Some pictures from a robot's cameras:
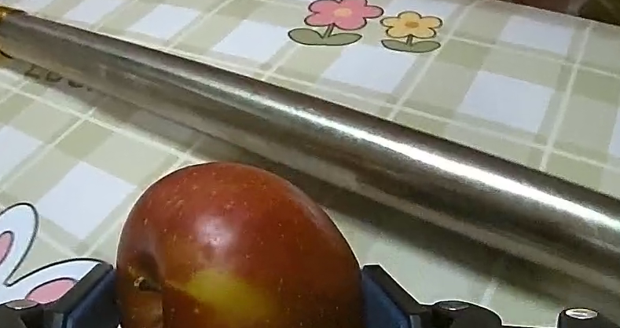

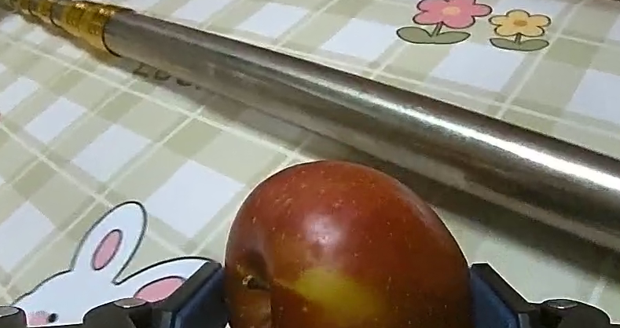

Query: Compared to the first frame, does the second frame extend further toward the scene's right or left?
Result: left
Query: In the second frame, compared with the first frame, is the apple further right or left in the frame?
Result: right
